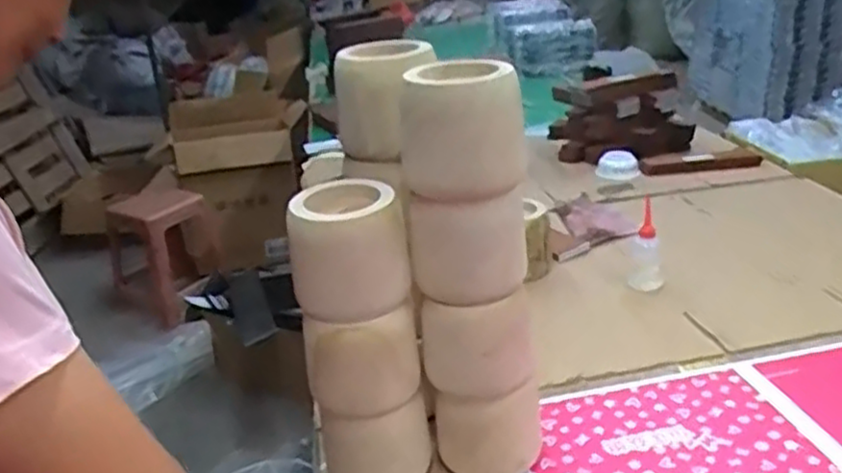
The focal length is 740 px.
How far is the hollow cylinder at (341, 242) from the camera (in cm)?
89.7
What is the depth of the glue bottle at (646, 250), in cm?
140.2
